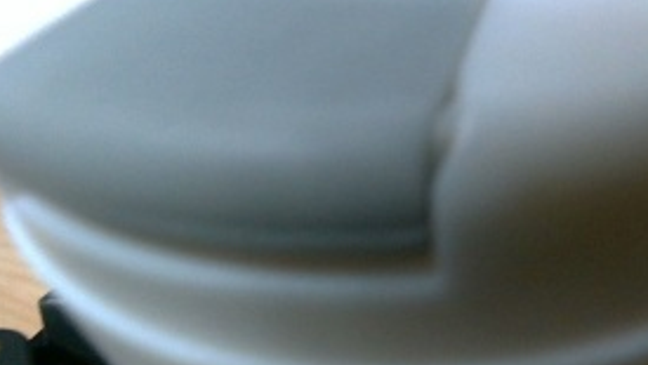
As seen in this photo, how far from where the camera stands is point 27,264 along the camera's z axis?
19.3cm

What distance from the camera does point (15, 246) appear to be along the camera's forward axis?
202mm

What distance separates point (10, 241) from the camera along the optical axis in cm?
20.5

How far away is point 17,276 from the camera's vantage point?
0.189 meters
